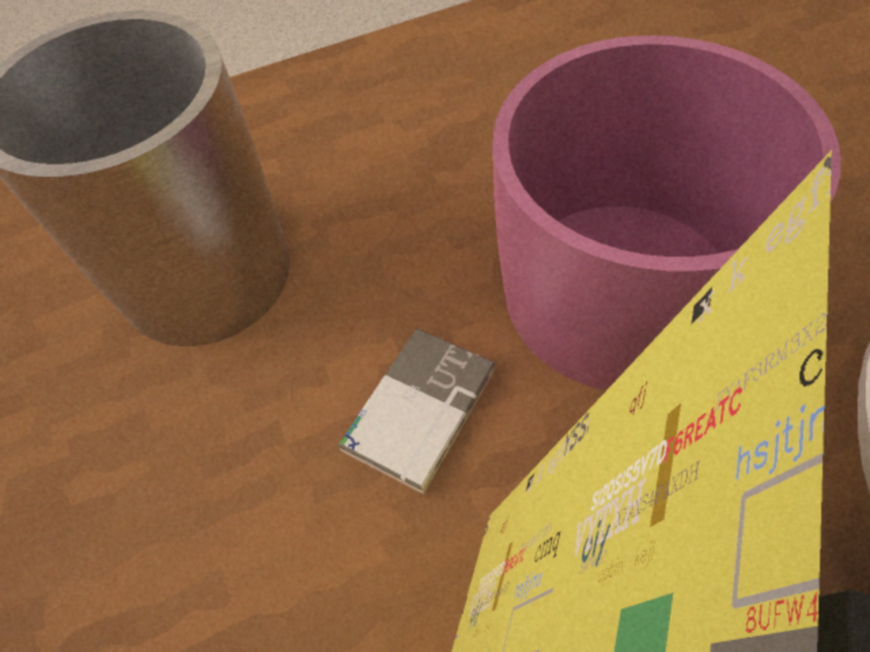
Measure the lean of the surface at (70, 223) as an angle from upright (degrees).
1
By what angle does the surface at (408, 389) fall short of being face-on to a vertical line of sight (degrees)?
0
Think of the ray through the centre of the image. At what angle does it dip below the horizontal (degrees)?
57
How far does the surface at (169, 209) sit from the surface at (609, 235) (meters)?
0.17
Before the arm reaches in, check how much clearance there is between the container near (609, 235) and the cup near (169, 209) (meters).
0.08
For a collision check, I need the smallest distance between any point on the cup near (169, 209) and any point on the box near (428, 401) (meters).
0.06
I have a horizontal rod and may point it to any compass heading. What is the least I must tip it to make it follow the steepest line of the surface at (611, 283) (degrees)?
89
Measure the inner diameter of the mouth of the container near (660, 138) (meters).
0.09
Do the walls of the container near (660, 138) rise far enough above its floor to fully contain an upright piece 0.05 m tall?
Yes.
